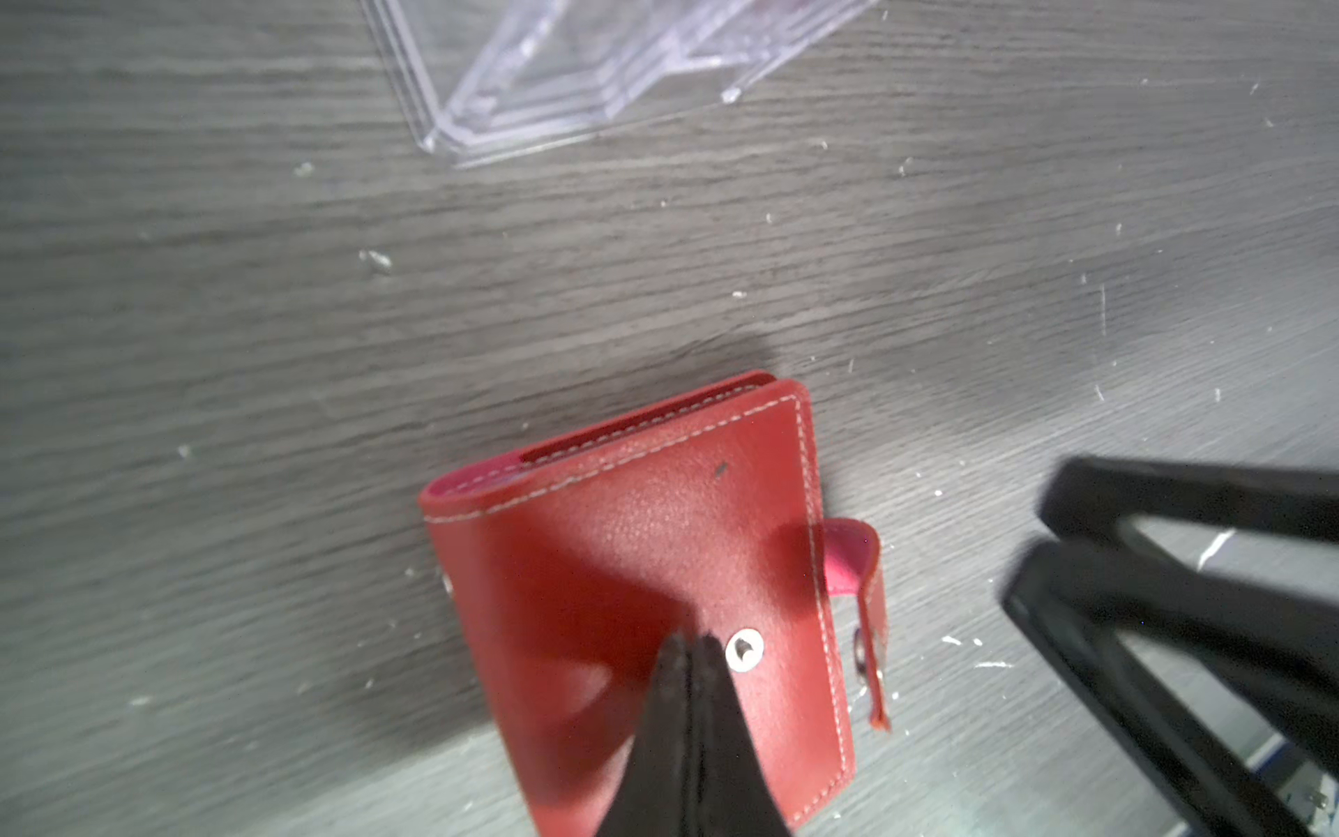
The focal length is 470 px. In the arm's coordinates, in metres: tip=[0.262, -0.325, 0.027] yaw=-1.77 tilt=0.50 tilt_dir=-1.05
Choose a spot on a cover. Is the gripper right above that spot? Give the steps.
Cover: at (636, 552)
Spot straight below the gripper: (648, 626)
Error right in the image: about -0.010 m
Error up in the image: about 0.029 m
Image right, in the arm's axes = (cos(yaw), sin(yaw)) = (cos(-1.77), sin(-1.77)) = (-0.198, -0.980)
Image up, in the arm's axes = (-sin(yaw), cos(yaw)) = (0.980, -0.198)
Move = error right * image right + error up * image up = -0.010 * (-0.198, -0.980) + 0.029 * (0.980, -0.198) = (0.030, 0.004) m
Goal = tip + move = (0.262, -0.325) + (0.030, 0.004) = (0.292, -0.321) m
Length of the move = sqrt(0.030^2 + 0.004^2) = 0.030 m
Lined up (within 0.02 m)? 0.030 >= 0.02, so no
